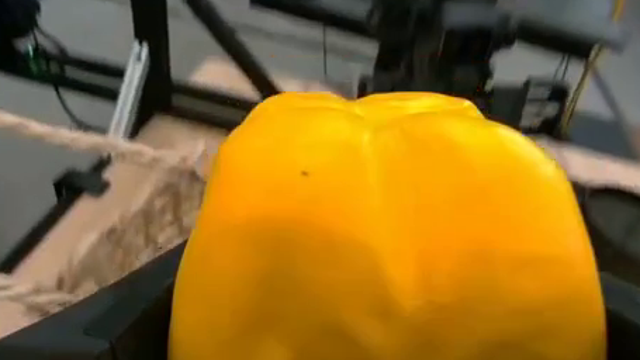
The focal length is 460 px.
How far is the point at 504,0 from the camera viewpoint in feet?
1.30

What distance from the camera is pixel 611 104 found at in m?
2.85

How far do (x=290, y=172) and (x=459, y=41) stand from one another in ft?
1.21

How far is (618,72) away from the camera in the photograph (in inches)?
128.28

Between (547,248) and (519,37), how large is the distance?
86.7cm

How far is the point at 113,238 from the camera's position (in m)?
0.25

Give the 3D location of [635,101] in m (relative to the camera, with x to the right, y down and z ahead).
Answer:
(2.056, -0.510, 2.943)

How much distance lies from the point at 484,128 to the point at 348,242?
0.103 ft

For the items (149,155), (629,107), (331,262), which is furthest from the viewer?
(629,107)

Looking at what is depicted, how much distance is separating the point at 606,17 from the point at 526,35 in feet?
0.65

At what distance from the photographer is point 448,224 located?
66 mm

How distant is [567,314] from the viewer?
0.06 m

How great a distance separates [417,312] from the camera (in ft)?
0.20

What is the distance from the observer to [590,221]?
491 mm

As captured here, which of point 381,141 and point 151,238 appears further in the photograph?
point 151,238

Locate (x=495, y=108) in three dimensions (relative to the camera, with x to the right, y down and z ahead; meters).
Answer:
(0.154, -0.062, 0.396)

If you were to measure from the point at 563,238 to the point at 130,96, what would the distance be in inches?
23.55

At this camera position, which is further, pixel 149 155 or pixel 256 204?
pixel 149 155

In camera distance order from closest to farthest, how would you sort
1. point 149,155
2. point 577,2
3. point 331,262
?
1. point 331,262
2. point 149,155
3. point 577,2

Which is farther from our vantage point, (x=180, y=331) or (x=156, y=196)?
(x=156, y=196)

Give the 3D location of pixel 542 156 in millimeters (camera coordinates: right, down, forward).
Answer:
(37, -4, 75)

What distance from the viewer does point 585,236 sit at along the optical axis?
70 mm
